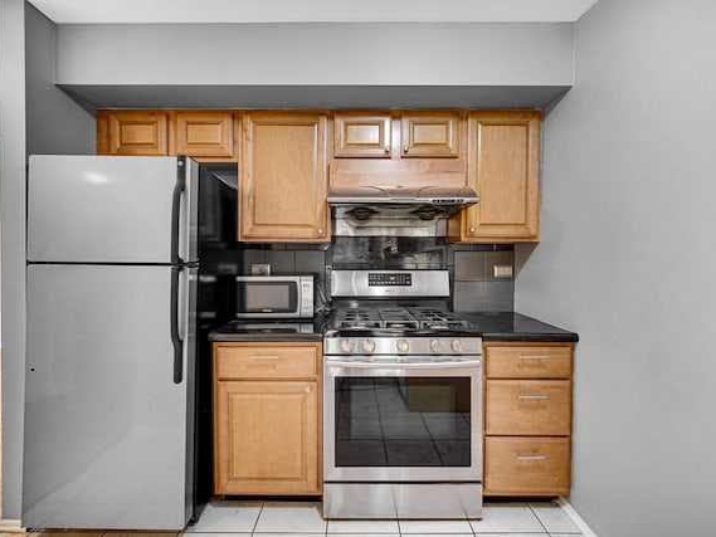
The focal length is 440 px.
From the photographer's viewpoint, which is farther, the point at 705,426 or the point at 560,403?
the point at 560,403

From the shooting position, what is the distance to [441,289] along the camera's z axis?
2.78 meters

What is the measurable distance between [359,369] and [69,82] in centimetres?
204

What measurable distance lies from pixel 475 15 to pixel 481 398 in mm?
1862

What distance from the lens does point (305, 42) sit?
7.24 ft

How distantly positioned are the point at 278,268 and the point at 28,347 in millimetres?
1319

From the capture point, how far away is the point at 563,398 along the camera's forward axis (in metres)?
2.16

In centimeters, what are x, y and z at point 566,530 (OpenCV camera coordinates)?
(99, 124, 206)

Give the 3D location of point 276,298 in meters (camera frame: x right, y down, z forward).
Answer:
(-0.48, 0.18, 2.58)

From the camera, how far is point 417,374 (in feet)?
6.94

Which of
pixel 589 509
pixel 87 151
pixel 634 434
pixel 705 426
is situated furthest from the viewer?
pixel 87 151

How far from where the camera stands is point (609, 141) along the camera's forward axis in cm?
185

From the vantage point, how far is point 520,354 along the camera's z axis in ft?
7.09

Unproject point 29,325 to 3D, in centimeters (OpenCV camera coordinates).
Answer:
(-144, 25, 196)

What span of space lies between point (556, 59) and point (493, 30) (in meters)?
0.35

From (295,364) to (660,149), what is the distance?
1776 mm

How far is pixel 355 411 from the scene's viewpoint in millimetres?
2141

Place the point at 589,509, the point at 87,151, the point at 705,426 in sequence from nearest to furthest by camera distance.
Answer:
the point at 705,426
the point at 589,509
the point at 87,151

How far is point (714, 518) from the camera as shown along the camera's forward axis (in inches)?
50.6

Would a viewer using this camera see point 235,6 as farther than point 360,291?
No

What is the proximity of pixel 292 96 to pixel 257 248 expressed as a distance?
97 centimetres

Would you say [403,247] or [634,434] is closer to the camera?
[634,434]

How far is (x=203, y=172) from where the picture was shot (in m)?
2.11
